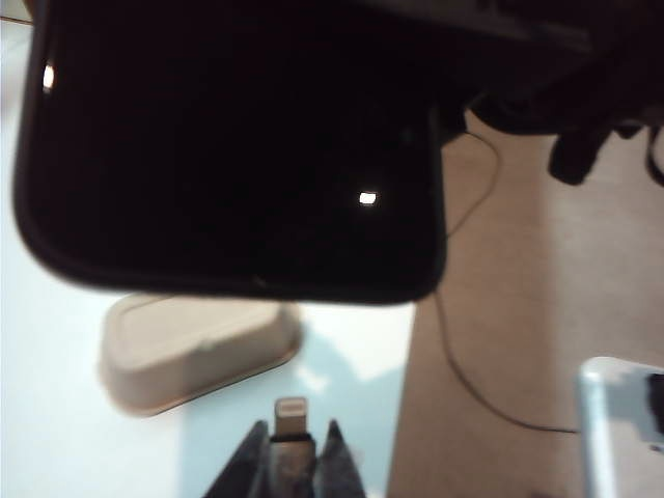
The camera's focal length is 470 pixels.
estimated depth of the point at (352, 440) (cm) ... 41.2
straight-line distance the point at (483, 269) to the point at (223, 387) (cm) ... 121.0
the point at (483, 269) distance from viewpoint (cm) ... 150.5
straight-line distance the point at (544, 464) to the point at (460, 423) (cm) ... 21.1
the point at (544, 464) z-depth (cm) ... 114.3
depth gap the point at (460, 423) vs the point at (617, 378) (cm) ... 73.3
